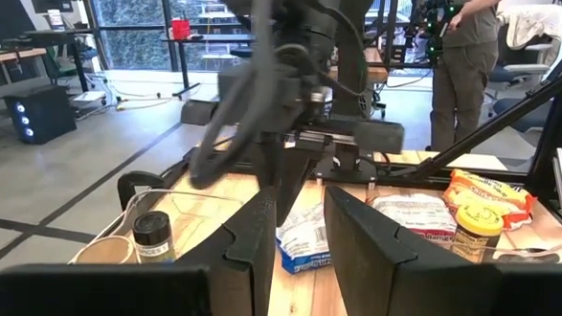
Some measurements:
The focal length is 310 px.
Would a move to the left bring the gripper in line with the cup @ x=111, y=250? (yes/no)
Yes.

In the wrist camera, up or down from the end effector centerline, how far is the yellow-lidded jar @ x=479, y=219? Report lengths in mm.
down by 155

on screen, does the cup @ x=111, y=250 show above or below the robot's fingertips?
Below.

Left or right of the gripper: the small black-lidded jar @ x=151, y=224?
left

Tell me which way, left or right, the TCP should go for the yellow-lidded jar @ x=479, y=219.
right

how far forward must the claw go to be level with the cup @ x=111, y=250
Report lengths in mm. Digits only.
174

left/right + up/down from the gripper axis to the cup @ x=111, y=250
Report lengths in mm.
left by 186 / down by 161

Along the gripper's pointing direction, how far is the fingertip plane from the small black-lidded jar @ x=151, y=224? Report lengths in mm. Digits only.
224

